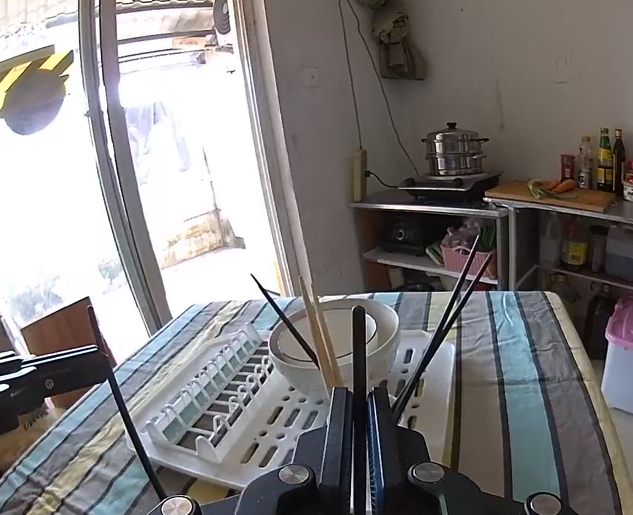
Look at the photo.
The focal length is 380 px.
the point at (x=59, y=138) depth beyond the point at (x=492, y=507) (mm): 1004
depth of the point at (x=158, y=137) (mm): 2579
true distance the point at (x=533, y=447) to the point at (x=390, y=245) (mm): 1506
the point at (x=230, y=304) or the point at (x=390, y=245) nearer camera: point at (x=230, y=304)
depth reading for the point at (x=533, y=447) (mm): 286
range to the point at (x=383, y=217) (mm): 1793
d(the point at (x=230, y=304), the point at (x=492, y=507)) (mm): 760
